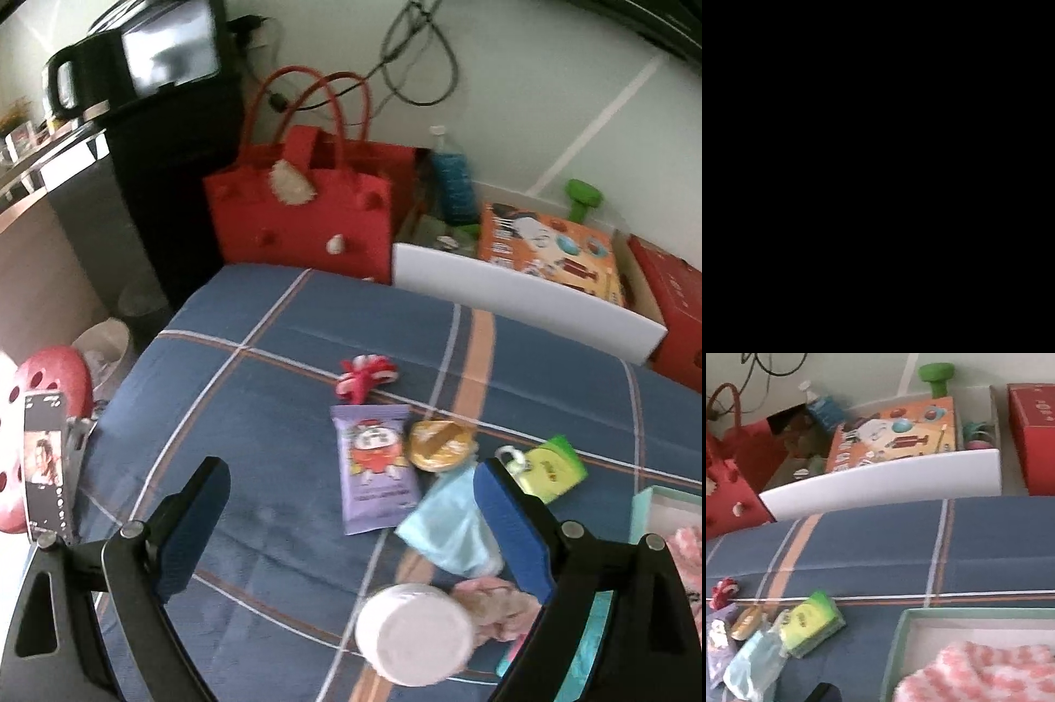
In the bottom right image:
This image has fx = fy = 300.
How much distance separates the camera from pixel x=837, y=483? Approximately 47.5 cm.
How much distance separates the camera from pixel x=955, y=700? Approximately 16.5 cm.
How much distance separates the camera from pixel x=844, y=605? Approximately 32.1 cm.
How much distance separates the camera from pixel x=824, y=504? Approximately 50.5 cm.
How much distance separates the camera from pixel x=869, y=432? Approximately 55.2 cm.
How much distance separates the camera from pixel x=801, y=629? Approximately 29.0 cm.
